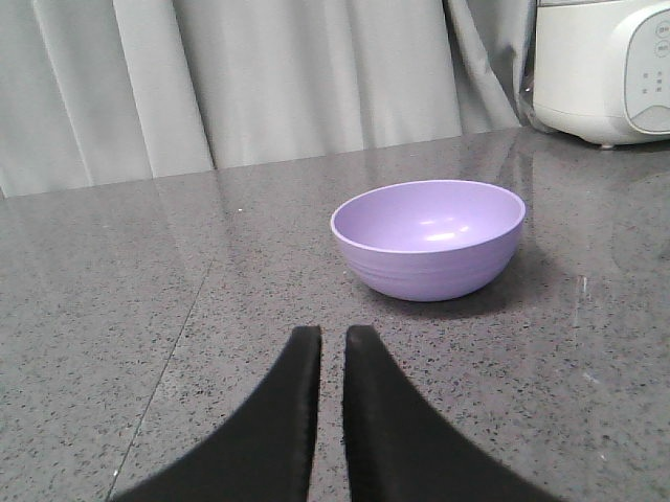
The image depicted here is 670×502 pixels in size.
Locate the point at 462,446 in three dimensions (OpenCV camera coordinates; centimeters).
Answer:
(1.8, 2.9, 7.3)

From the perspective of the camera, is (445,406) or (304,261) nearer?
(445,406)

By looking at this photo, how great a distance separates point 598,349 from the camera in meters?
0.295

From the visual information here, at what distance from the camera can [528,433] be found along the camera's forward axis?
247 mm

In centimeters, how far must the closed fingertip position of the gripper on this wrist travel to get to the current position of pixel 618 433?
18.7

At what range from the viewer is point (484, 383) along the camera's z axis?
282 mm

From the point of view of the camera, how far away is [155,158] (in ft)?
2.585

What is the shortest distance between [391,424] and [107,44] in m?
0.791

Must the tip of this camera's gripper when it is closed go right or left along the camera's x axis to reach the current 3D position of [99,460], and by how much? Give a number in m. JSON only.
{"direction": "left", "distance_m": 0.120}

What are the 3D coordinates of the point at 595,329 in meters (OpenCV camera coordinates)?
(0.156, 0.057, 0.312)

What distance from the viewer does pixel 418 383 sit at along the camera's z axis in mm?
289

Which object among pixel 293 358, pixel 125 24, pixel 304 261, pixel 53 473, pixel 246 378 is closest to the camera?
pixel 293 358

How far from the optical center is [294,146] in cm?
79.3

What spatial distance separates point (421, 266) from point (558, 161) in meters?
0.379

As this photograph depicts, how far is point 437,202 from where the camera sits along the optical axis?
416mm

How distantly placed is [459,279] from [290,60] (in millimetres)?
528

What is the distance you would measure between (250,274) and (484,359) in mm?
217

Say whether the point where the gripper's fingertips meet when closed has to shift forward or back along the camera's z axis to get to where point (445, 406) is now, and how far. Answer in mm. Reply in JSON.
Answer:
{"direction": "forward", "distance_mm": 150}

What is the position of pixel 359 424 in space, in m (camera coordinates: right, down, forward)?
(0.005, 0.036, 0.098)

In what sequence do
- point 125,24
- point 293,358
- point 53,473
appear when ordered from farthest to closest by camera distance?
point 125,24 → point 53,473 → point 293,358

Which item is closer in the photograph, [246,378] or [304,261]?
[246,378]

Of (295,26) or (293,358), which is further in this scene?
(295,26)

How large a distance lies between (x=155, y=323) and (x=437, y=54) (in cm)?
55.4

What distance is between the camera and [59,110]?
77.2 cm

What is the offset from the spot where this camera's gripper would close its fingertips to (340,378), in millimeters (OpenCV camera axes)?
(4, 54, 182)

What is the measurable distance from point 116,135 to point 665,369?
74.1 cm

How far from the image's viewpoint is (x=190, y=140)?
775mm
